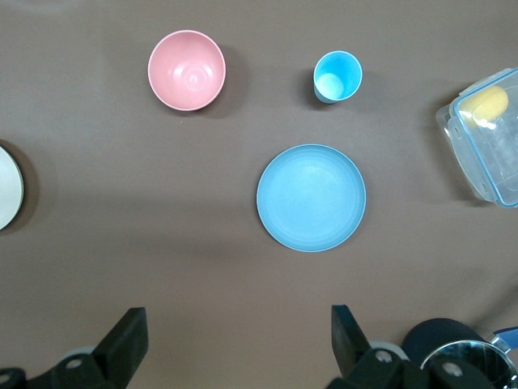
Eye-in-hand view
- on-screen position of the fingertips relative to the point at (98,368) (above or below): above
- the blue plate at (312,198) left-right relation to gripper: right
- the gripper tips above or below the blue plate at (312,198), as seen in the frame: below
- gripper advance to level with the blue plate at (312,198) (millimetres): 433
